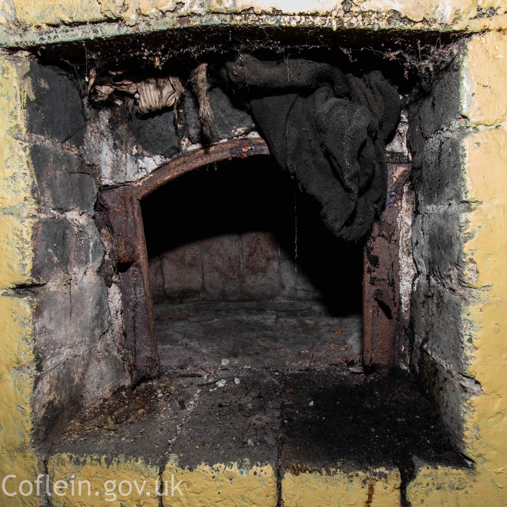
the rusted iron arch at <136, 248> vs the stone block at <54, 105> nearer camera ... The stone block
